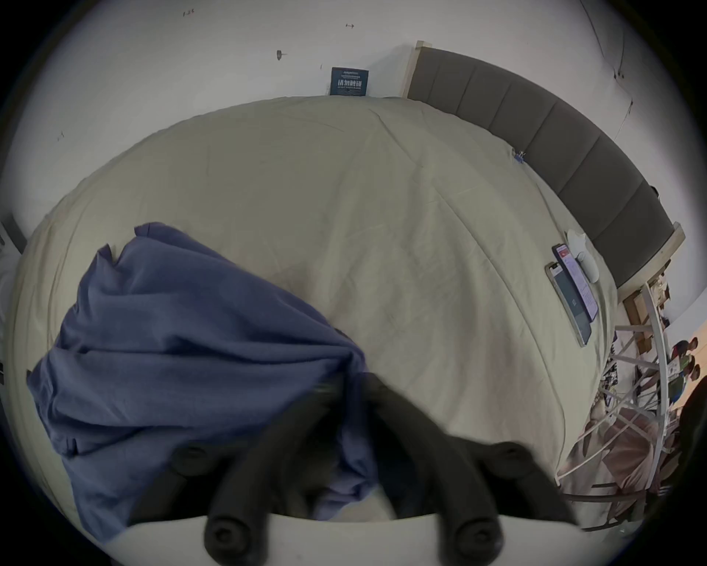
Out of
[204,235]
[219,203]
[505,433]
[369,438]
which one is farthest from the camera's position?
[219,203]

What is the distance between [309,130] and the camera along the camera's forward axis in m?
0.31

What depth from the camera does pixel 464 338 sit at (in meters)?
0.16

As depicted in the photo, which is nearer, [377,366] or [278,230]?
[377,366]

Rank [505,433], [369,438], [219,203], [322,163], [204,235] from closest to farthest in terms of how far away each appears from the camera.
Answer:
[369,438]
[505,433]
[204,235]
[219,203]
[322,163]

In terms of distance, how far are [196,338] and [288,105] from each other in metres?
0.64

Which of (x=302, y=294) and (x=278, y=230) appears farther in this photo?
(x=278, y=230)

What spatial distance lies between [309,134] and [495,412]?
45.3 cm

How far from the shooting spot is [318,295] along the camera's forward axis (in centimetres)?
15.6

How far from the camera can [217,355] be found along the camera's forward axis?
0.12 metres

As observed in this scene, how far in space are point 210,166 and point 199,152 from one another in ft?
0.28

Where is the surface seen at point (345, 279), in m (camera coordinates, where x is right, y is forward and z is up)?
(-0.006, 0.166, 0.003)

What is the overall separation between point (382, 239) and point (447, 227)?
90 millimetres

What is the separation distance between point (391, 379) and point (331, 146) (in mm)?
321

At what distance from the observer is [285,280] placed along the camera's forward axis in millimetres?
157

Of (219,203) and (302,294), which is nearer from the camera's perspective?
(302,294)

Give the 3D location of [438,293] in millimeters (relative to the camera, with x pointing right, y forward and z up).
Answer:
(75, 176, -8)

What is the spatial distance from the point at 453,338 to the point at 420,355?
36 mm

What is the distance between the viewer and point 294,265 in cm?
16.5

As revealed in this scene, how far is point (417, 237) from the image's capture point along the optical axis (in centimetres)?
20.4

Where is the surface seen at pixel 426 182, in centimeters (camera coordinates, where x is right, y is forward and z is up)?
(10.4, 26.4, 14.4)

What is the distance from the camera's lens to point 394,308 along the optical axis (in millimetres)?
161

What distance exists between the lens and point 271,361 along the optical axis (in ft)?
0.42
